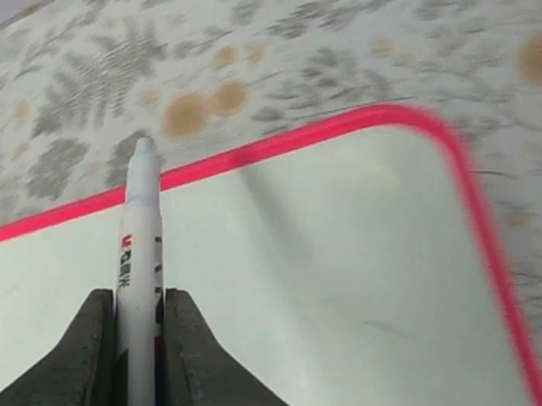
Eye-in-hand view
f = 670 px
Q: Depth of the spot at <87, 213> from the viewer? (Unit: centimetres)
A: 26.0 cm.
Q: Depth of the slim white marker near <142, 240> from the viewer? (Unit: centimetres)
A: 14.1 cm.
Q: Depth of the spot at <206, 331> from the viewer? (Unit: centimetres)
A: 11.0 cm.
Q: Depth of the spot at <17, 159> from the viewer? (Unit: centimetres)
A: 61.7 cm.
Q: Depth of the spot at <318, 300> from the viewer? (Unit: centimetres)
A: 26.0 cm.
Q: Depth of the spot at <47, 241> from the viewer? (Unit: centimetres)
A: 27.1 cm.
